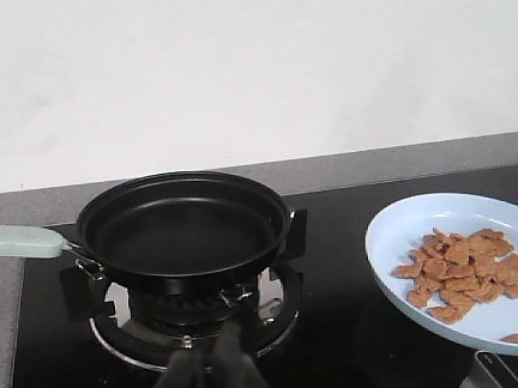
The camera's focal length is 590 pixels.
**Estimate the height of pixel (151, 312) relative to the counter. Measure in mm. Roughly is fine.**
30

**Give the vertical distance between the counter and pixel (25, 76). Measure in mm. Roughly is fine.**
132

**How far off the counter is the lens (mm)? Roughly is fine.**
315

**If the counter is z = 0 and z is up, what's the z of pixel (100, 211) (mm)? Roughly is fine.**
86

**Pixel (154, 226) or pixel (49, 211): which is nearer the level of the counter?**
pixel (49, 211)

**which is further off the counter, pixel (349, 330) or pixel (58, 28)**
pixel (58, 28)

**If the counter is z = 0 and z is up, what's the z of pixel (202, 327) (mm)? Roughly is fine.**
23

